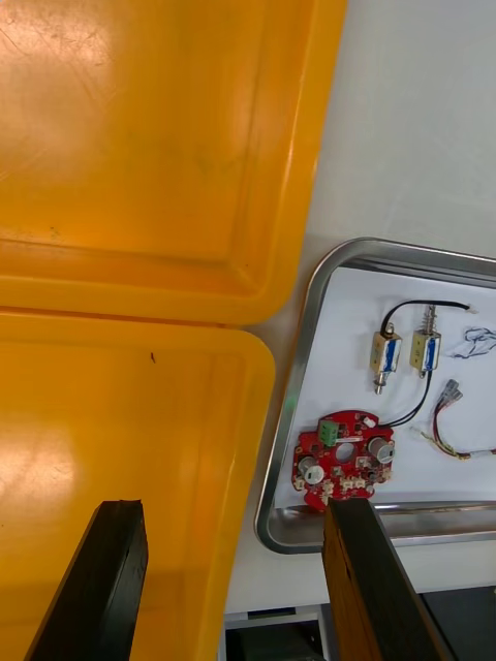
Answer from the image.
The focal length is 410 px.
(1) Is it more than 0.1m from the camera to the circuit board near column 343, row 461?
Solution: Yes.
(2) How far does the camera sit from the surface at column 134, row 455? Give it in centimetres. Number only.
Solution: 29.9
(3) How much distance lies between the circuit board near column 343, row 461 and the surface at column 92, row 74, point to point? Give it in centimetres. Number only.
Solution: 32.6
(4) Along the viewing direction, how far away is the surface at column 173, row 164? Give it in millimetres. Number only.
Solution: 242
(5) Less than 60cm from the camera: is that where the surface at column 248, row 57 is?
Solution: Yes.
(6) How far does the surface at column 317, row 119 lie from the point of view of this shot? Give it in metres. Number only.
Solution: 0.191
